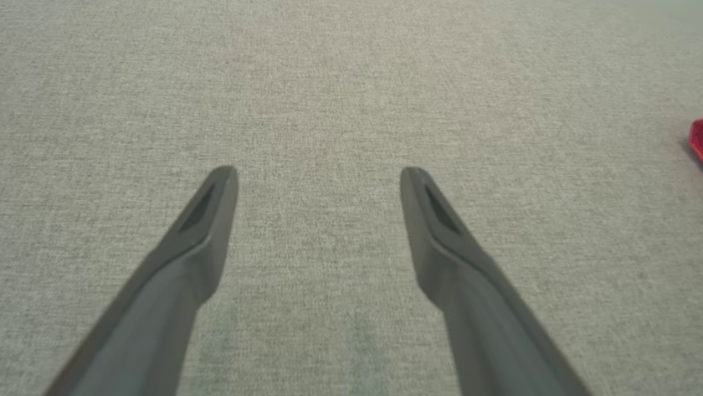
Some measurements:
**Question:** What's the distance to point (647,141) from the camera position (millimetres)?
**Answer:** I'd say 229 millimetres.

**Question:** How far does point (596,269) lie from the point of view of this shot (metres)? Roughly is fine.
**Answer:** 0.17 metres.

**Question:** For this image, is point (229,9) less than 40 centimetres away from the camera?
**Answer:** yes

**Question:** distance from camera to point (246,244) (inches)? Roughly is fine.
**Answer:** It's about 6 inches away.

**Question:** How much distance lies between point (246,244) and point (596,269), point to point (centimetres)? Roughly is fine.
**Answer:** Straight line: 14 centimetres.

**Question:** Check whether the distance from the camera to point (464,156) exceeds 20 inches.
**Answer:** no

